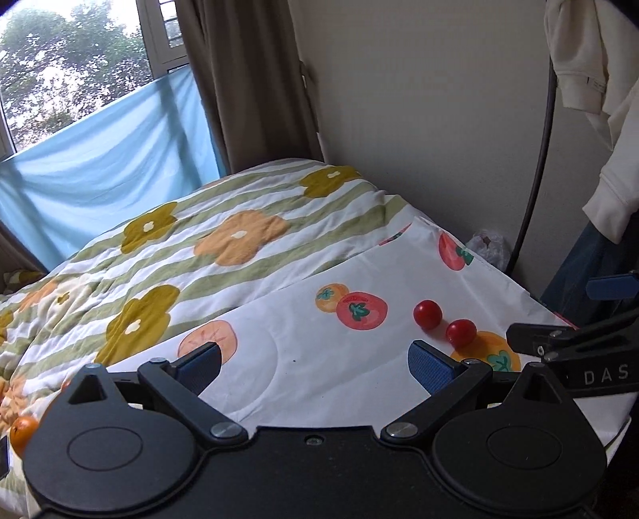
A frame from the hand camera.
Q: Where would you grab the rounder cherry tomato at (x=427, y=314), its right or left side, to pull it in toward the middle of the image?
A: left
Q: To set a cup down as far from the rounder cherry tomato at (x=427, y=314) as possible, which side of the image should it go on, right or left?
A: left
